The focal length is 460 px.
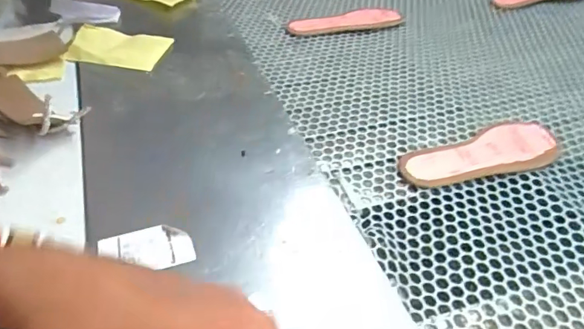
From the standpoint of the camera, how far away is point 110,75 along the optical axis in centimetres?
64.3

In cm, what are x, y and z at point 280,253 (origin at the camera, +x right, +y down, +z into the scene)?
(-1.1, 8.3, 43.2)

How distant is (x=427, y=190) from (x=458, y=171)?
5.2 cm

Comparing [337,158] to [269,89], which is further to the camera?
[269,89]

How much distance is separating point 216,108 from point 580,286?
1.488ft

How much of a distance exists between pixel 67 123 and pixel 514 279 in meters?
0.515

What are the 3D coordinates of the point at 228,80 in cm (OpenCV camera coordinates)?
(-9.1, -12.0, 65.8)

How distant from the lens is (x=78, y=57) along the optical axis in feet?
2.159

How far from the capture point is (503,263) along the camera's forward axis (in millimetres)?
467

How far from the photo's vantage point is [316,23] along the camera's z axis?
34.22 inches

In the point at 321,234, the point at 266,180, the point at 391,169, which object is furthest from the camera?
the point at 391,169

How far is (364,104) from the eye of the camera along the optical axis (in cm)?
66.9

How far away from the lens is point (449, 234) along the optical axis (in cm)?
49.2

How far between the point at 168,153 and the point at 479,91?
470 mm

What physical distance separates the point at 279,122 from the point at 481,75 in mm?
363

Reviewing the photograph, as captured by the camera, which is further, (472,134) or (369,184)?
(472,134)

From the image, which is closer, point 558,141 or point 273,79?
point 558,141

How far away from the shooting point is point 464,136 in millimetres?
619

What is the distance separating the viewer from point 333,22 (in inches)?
34.58

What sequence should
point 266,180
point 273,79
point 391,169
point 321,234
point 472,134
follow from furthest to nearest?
point 273,79
point 472,134
point 391,169
point 266,180
point 321,234

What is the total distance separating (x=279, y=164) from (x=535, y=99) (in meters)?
0.428

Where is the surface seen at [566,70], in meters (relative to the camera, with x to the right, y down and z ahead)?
(0.457, -0.157, 0.768)

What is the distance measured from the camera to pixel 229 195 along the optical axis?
1.623 ft
